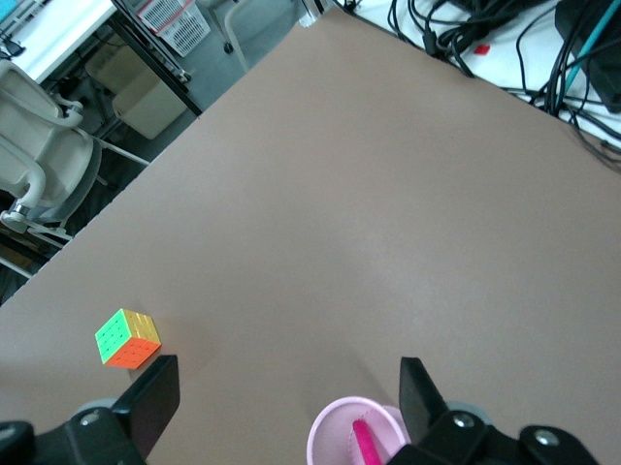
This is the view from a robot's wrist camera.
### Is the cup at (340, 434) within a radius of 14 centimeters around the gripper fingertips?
no

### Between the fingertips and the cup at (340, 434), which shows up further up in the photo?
the fingertips

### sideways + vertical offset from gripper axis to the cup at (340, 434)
3.7 centimeters to the right and 15.9 centimeters down

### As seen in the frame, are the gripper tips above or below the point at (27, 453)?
above

